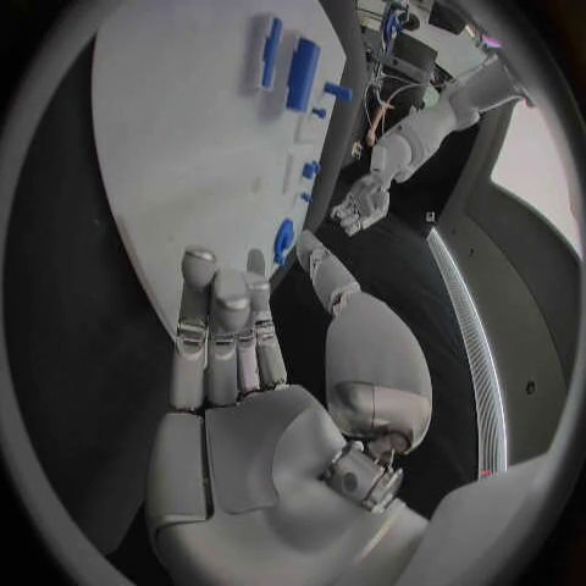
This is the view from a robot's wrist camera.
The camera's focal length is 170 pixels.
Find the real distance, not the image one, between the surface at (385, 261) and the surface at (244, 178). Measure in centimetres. about 158.0 centimetres
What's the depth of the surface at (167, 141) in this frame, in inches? about 2.6 inches
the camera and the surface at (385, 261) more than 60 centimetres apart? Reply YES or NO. YES
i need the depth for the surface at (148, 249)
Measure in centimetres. about 8.5 centimetres
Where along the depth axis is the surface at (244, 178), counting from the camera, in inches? about 5.6 inches
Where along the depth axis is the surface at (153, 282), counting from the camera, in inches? about 3.9 inches
